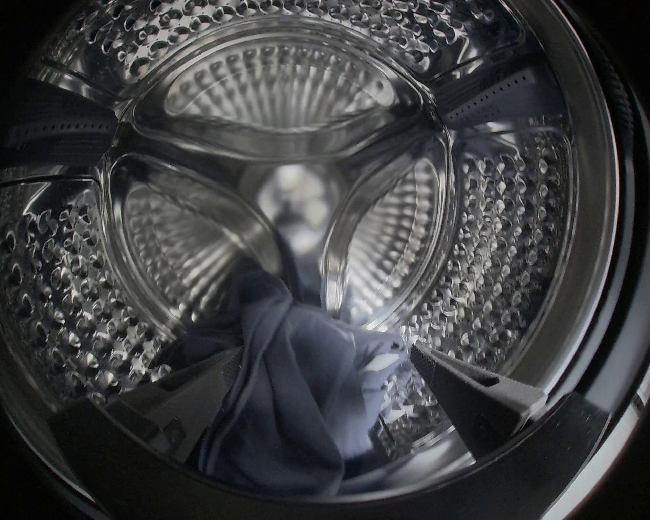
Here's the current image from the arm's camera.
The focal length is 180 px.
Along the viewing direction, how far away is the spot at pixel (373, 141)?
I'd say 17.3 cm.
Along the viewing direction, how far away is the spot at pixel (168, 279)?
I'd say 17.4 cm.
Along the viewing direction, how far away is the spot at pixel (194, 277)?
I'd say 18.6 cm.
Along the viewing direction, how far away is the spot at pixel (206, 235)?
I'd say 17.0 cm.
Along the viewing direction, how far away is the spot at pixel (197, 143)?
I'd say 13.1 cm.
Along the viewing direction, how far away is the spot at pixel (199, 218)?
I'd say 16.0 cm.
